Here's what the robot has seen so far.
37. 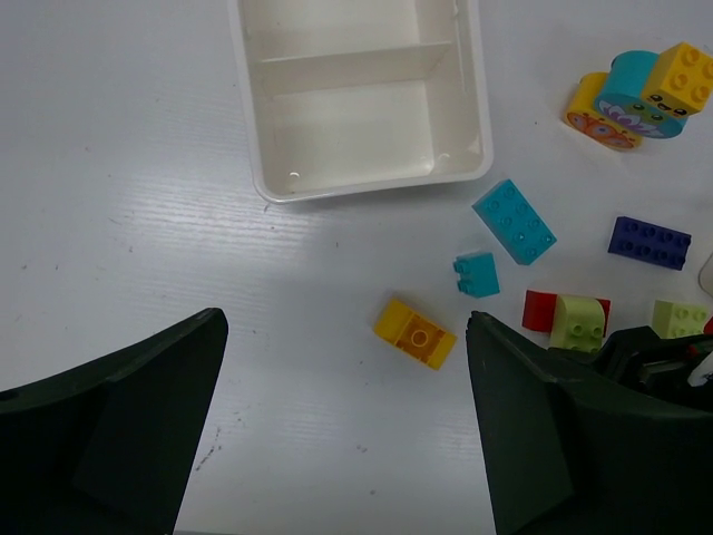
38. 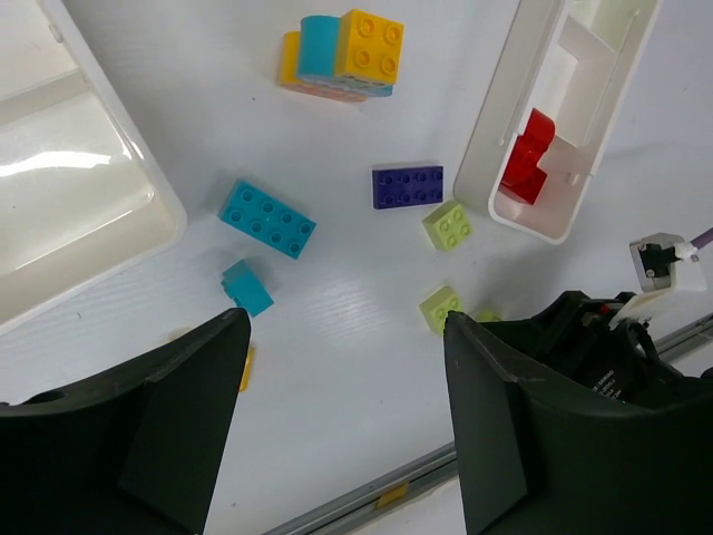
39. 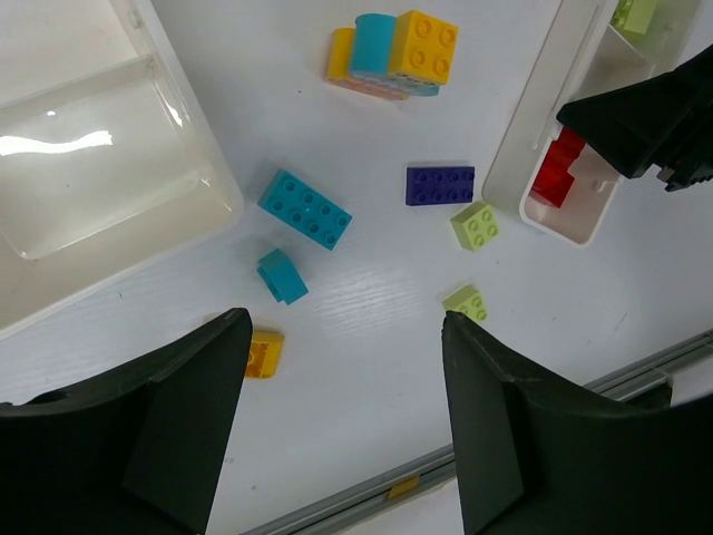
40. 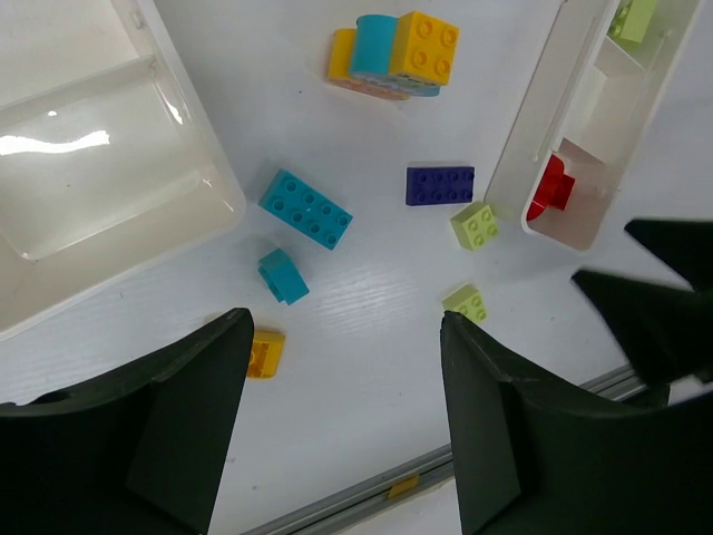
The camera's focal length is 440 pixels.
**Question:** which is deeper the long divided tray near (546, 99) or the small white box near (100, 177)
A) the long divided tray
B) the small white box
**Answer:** A)

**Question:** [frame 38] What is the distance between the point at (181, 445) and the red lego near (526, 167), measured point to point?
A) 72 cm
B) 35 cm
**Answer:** B)

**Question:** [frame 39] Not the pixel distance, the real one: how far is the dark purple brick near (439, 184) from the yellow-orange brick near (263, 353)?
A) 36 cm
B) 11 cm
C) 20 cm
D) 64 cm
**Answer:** C)

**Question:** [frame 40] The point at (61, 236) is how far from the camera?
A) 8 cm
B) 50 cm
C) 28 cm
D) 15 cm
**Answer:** C)

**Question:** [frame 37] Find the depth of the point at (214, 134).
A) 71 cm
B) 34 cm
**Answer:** B)

